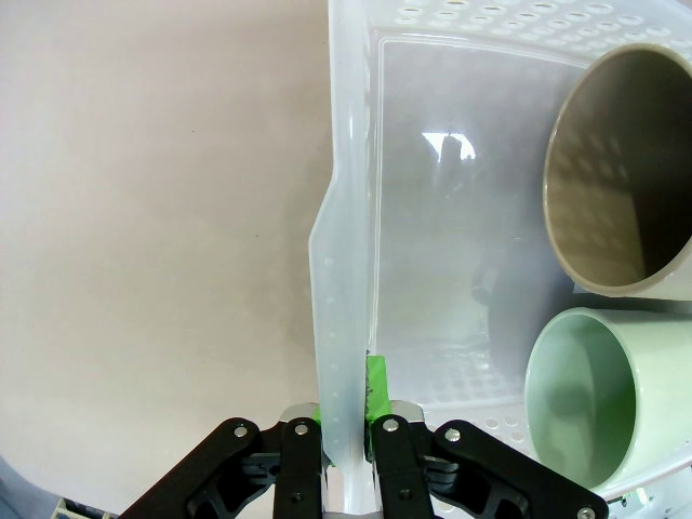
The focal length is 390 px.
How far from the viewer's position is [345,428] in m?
0.11

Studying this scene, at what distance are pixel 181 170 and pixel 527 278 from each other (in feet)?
0.62

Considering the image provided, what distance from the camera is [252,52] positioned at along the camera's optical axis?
15.2cm

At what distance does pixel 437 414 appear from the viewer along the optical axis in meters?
0.23

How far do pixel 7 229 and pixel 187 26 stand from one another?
17.0 cm

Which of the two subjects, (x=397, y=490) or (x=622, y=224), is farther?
(x=622, y=224)

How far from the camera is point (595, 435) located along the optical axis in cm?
17.9

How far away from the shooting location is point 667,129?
0.14 meters

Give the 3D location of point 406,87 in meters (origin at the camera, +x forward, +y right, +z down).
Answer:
(0.164, 0.027, -0.081)

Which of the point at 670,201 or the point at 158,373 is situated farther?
the point at 158,373

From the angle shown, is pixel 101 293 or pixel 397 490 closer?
pixel 397 490

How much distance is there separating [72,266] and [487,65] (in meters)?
0.25

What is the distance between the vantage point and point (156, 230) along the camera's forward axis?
0.18m

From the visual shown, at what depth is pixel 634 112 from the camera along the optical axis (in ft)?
0.47

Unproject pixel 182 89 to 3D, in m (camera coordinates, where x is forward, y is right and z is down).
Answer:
(0.157, -0.075, -0.081)

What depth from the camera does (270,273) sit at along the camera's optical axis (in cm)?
19.1

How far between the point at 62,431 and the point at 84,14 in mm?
320

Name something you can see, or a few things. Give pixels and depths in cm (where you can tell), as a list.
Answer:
- white mesh basket [348, 217]
- mint-green cup [579, 400]
- brown-tan cup [616, 173]
- tan table [152, 238]: 18.6 cm
